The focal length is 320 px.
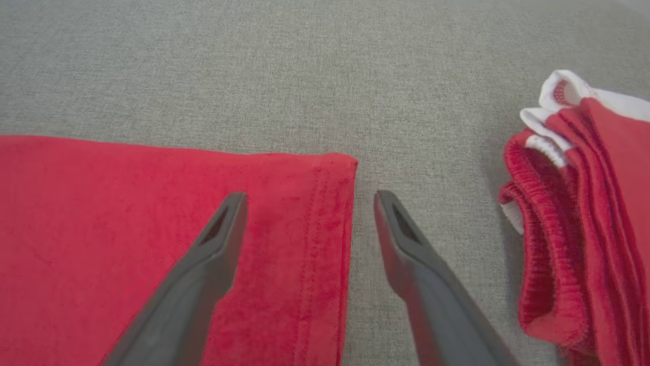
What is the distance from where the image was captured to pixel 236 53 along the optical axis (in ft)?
0.69

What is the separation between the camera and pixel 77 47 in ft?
0.68

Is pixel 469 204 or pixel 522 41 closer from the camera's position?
pixel 469 204

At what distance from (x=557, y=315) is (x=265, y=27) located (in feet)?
0.77

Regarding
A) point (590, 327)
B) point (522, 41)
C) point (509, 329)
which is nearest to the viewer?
point (590, 327)

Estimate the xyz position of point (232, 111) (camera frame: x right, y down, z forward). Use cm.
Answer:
(-5.4, -4.2, 18.7)

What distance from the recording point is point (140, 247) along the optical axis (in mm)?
145

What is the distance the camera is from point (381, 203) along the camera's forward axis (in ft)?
0.34

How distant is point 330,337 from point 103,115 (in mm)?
172

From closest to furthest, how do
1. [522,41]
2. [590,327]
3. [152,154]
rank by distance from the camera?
1. [590,327]
2. [152,154]
3. [522,41]

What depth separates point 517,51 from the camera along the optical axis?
23.0 centimetres

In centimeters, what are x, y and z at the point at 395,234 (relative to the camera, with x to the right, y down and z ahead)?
(2.0, 1.4, 8.9)

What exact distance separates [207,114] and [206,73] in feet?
0.11

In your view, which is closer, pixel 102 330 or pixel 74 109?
pixel 102 330

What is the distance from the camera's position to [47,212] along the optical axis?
0.492 feet

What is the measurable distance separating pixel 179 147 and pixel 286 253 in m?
0.09

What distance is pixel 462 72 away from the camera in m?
0.21

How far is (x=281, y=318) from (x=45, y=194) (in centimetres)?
13.4

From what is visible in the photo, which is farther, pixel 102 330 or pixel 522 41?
pixel 522 41

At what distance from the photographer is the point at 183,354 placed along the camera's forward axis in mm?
60

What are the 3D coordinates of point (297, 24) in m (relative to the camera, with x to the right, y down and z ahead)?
(-0.020, -0.113, 0.229)

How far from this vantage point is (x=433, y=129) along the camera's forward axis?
0.19m

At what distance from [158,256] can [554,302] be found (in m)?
0.17
